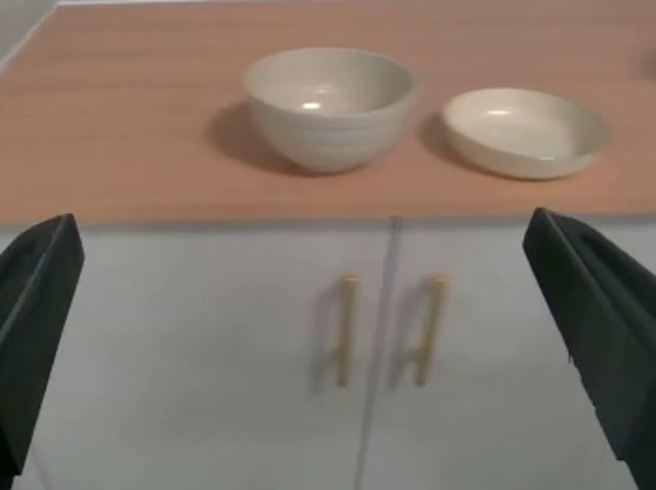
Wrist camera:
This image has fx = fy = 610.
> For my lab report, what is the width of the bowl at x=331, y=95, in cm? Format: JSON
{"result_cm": 12.2}
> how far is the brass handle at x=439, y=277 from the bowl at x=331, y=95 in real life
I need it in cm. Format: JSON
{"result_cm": 19.4}
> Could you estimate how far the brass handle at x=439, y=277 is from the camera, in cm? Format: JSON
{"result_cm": 54.2}
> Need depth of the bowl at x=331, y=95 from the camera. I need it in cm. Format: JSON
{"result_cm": 56.2}
